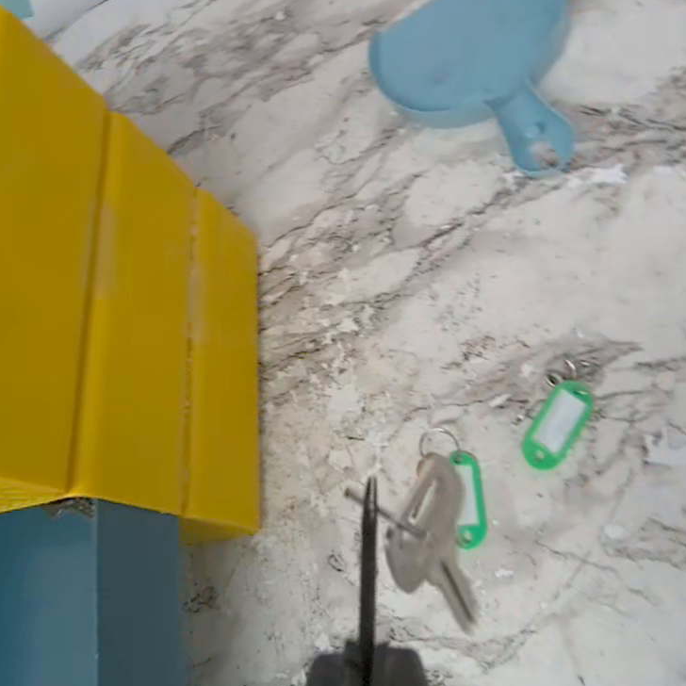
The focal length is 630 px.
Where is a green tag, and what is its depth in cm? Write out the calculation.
Pixel: (566, 410)
Edges: (533, 467), (582, 384)
Size in pixels = √((582 − 533)² + (467 − 384)²) = 96 px
Real size ≈ 4.9 cm
Distance from the camera = focal length × real size / size in pixels = 630 × 4.9 / 96 = 32.2 cm
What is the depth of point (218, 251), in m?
0.411
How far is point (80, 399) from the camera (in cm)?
27.9
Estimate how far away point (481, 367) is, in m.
0.370
